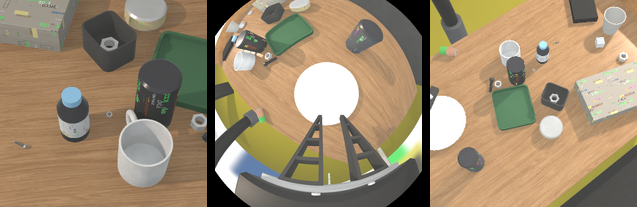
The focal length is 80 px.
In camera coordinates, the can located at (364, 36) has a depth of 98 mm.
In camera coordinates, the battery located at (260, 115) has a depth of 265 mm.
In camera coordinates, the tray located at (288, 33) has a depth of 181 mm.
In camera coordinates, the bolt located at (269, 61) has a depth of 208 mm.
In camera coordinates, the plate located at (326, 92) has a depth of 248 mm.
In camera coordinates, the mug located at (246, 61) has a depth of 168 mm.
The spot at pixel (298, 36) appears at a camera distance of 186 mm.
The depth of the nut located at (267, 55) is 207 mm.
